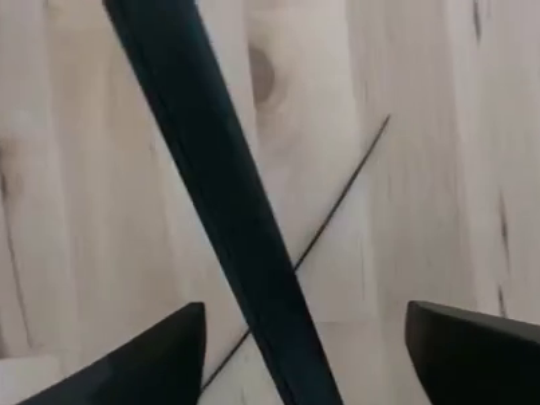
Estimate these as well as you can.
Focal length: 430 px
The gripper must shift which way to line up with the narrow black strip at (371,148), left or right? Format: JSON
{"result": "right"}

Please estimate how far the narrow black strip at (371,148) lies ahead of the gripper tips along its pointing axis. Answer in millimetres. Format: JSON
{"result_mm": 98}

